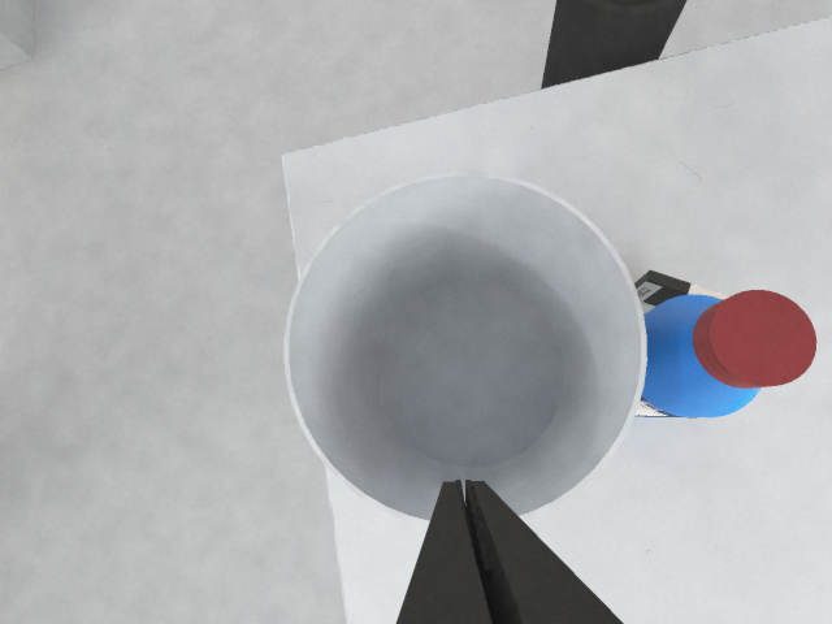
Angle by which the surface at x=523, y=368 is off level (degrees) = 0°
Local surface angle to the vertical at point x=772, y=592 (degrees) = 90°
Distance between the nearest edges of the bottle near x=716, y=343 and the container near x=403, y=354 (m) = 0.006 m
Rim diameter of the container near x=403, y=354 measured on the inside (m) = 0.125 m
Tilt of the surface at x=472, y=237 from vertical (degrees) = 2°
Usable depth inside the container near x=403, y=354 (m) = 0.133 m
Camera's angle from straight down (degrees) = 14°
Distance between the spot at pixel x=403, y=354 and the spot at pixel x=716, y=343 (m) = 0.189 m
